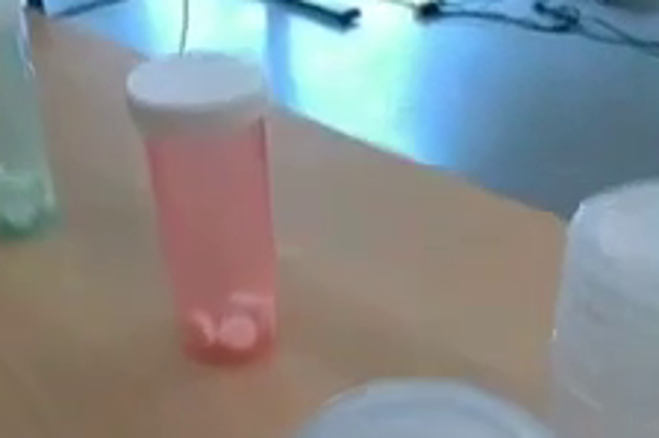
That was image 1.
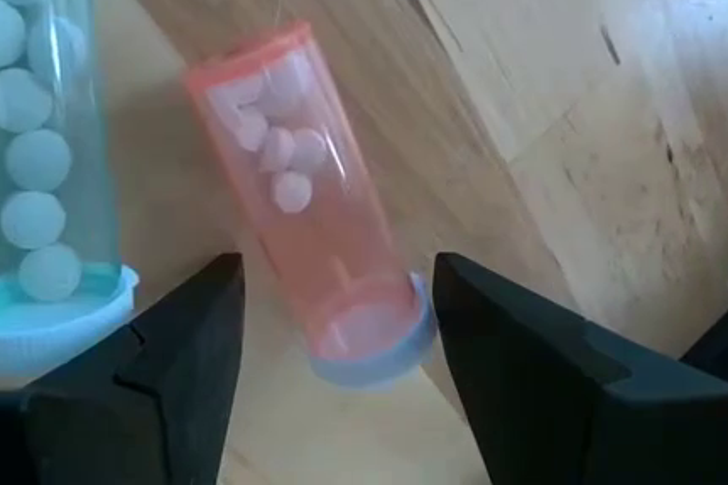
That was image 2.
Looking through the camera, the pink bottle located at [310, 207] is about 10 centimetres away.
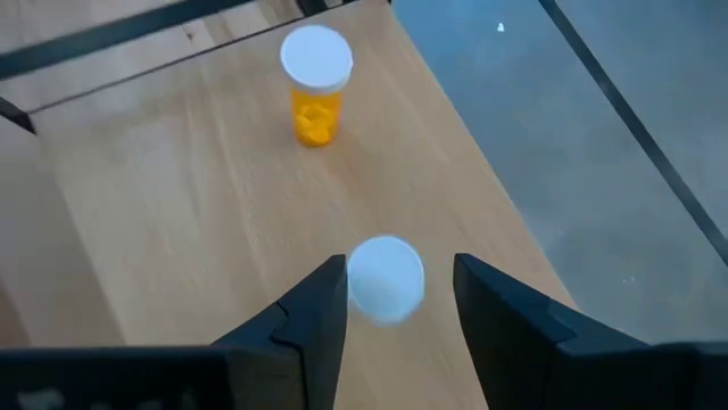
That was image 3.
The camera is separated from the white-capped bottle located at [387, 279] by 12 centimetres.
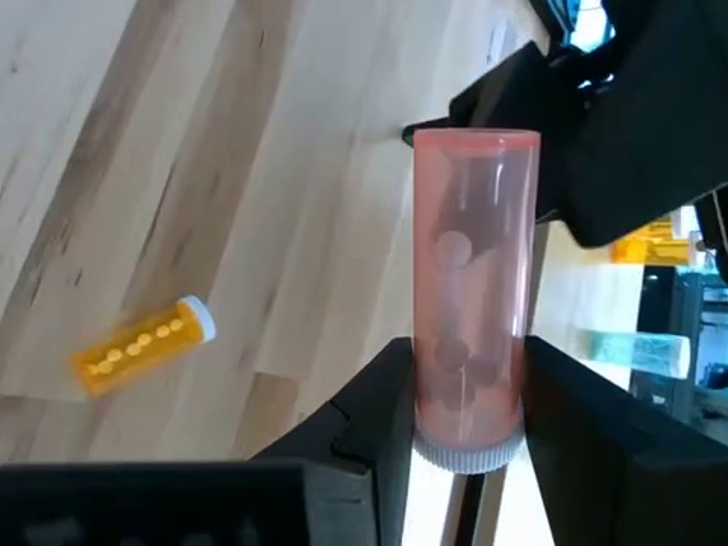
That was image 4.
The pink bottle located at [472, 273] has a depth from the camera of 10 centimetres.
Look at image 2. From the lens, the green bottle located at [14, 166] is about 9 centimetres away.
